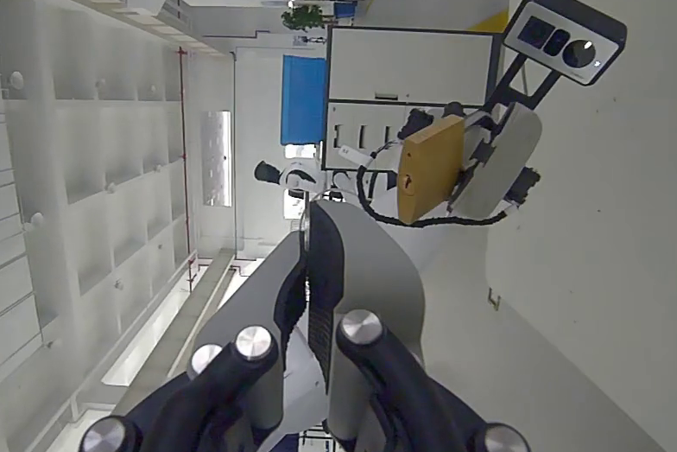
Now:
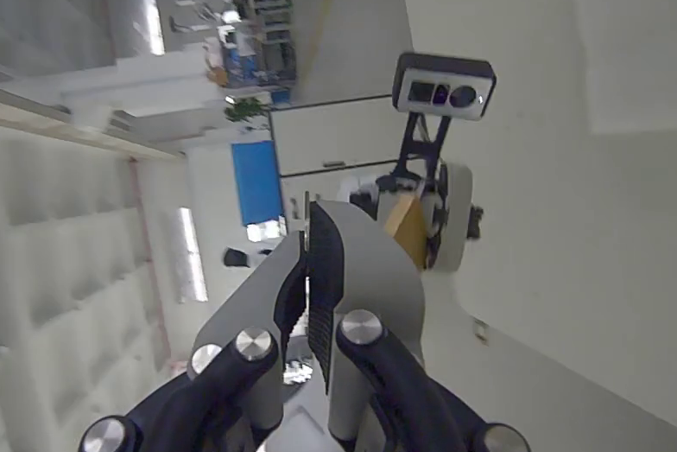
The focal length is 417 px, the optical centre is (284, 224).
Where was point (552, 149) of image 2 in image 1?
[638, 143]
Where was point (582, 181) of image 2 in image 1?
[660, 187]
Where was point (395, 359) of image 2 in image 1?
on the gripper
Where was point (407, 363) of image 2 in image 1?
on the gripper
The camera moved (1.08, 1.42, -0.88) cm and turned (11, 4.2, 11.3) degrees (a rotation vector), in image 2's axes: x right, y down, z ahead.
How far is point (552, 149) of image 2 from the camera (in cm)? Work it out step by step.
In image 1: (638, 143)
Lens distortion: too large to triangulate
Estimated depth ~ 35.8 cm
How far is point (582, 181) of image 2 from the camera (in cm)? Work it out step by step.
In image 1: (660, 187)
Lens distortion: too large to triangulate
Estimated depth ~ 33.0 cm
